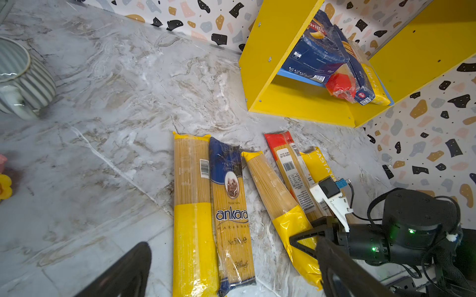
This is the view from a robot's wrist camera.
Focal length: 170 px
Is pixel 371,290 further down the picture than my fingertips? Yes.
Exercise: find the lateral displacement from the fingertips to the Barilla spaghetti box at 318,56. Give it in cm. 18.1 cm to the right, approximately.
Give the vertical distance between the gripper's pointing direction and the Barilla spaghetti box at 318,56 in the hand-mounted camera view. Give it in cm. Nudge it 10.7 cm up.
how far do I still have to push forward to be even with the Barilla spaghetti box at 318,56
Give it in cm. It's 34.3 cm.
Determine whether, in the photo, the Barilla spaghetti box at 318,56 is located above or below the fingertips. The Barilla spaghetti box at 318,56 appears above the fingertips in the photo.
